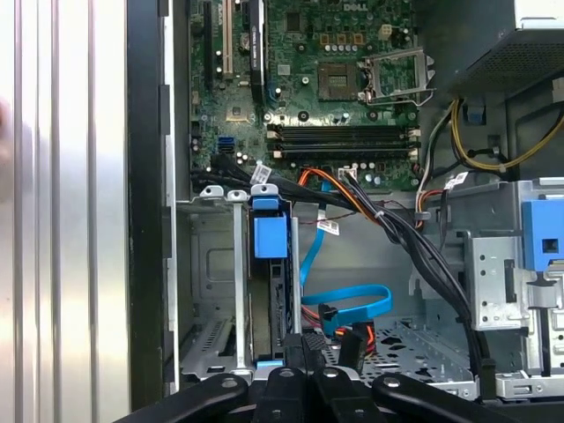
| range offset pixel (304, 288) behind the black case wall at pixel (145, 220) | 17.8 cm |
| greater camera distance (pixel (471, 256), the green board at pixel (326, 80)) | the green board at pixel (326, 80) |
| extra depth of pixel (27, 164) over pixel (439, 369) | 11.7 cm |
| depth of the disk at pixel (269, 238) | 22.7 cm |
